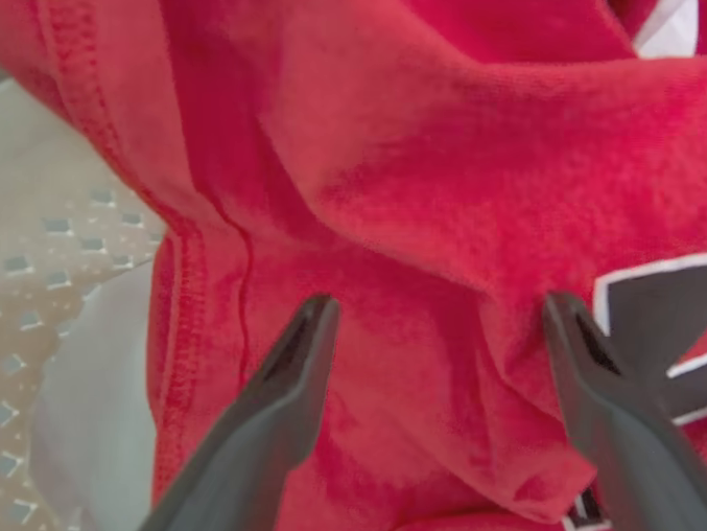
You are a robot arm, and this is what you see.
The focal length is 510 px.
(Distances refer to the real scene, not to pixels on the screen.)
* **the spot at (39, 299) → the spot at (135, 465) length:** 5.9 centimeters
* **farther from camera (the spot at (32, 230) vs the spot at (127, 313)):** the spot at (127, 313)
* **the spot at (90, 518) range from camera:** 16.1 centimeters
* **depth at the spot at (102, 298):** 18.2 centimeters
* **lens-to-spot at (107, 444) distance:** 17.0 centimeters
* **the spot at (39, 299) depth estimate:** 16.4 centimeters
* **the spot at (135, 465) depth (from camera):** 17.0 centimeters
